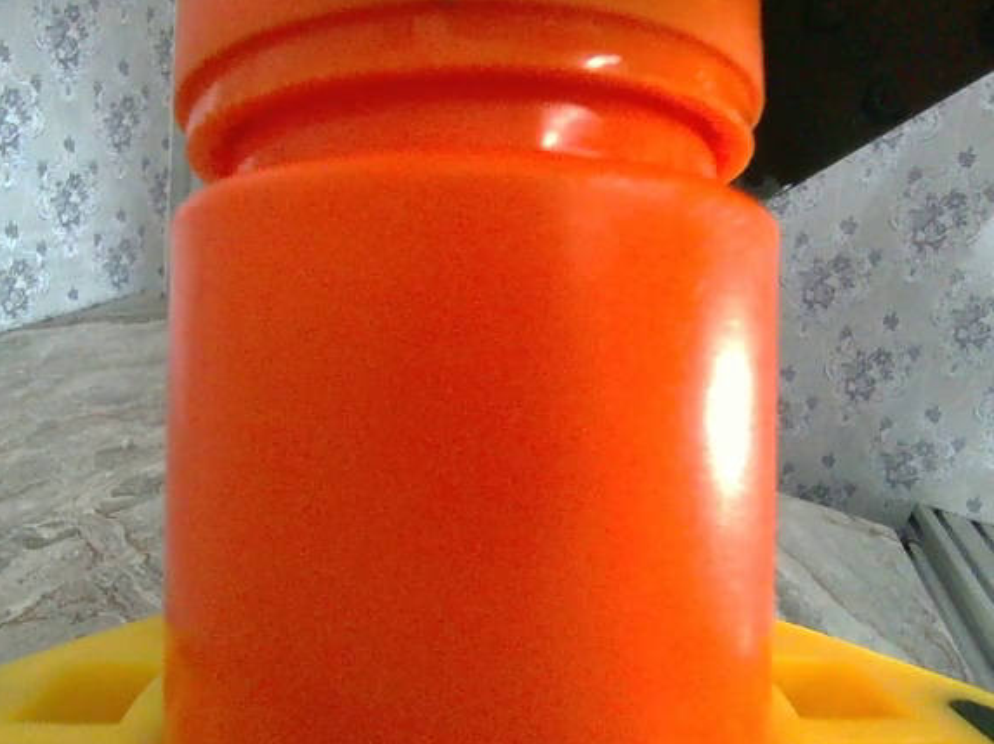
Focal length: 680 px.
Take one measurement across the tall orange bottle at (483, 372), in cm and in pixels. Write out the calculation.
True size ≈ 4.6 cm
Edges: (173, 368), (773, 377)
Size in the image = √((773 - 173)² + (377 - 368)²) = 600 px
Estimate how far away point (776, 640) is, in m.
0.07
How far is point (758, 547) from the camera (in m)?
0.05
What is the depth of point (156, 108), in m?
0.64
